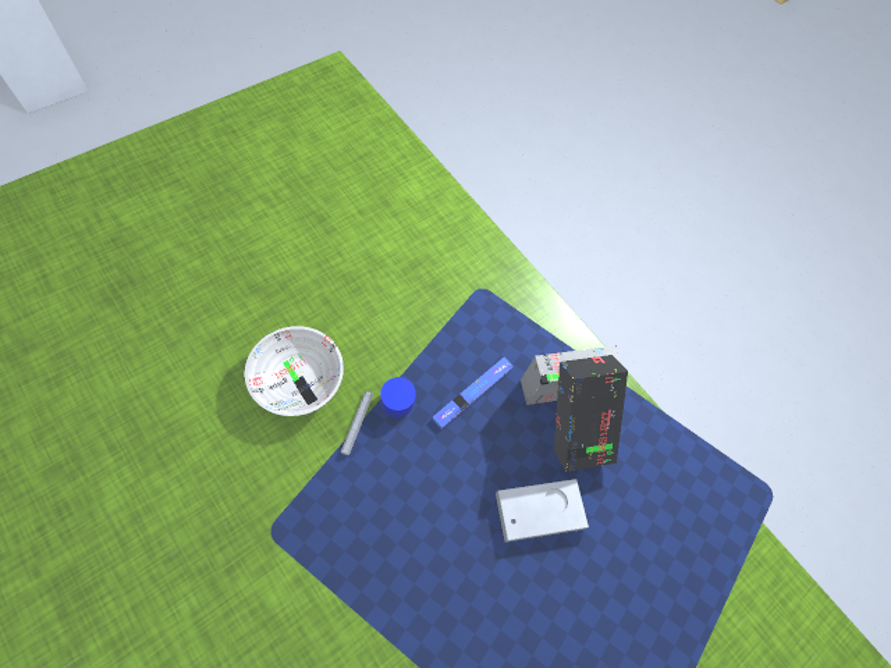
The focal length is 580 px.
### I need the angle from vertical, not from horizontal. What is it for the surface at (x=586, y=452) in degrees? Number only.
39

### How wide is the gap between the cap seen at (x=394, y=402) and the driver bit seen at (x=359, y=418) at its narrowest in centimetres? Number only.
0.9

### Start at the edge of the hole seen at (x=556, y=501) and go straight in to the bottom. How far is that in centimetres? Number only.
0.3

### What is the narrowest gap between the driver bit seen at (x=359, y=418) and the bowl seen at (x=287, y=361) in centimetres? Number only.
3.1

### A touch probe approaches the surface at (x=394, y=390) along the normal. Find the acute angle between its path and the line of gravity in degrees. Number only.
0

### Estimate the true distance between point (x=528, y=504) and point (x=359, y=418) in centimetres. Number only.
20.1

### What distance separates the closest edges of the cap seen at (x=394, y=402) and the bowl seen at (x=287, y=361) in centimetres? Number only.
4.4

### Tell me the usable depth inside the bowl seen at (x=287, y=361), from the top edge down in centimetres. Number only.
2.4

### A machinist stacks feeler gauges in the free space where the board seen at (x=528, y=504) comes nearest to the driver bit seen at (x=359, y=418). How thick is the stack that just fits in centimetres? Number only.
16.1

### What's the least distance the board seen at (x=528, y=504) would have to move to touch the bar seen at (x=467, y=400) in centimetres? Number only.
9.0

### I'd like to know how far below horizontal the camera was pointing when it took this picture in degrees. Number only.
64

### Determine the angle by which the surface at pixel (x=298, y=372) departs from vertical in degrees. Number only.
90

